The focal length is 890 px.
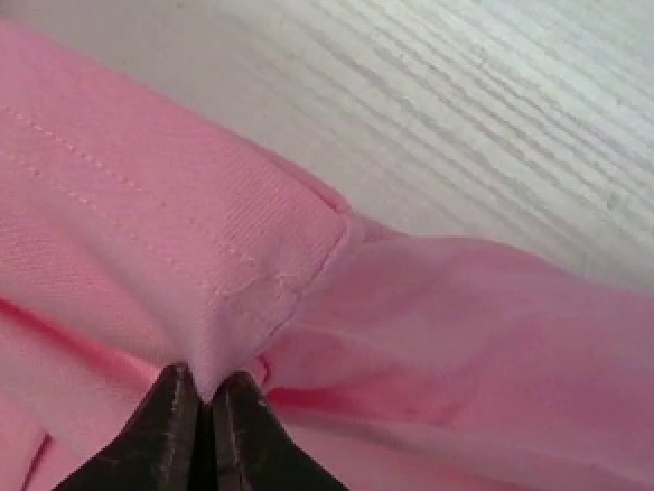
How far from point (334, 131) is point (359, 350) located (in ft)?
0.208

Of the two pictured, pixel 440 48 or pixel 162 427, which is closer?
pixel 162 427

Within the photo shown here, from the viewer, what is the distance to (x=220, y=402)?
125mm

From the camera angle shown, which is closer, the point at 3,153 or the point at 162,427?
the point at 162,427

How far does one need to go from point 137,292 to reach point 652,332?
0.135m

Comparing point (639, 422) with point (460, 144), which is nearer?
point (639, 422)

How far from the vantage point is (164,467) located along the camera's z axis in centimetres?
9.6

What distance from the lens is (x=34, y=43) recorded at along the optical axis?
0.155m

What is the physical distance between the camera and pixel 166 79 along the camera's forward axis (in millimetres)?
261

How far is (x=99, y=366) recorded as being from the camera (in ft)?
0.498

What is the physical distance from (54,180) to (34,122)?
0.039ft

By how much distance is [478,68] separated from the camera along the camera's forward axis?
0.237 m

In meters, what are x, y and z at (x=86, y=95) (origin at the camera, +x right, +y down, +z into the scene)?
(-0.042, -0.026, 0.150)

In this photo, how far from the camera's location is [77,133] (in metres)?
0.146

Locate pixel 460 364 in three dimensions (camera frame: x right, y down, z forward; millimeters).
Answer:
(32, 29, 222)

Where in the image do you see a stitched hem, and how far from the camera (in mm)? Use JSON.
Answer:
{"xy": [57, 178], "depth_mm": 142}

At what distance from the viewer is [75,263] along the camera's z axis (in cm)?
14.2

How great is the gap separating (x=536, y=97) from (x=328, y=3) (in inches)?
2.44
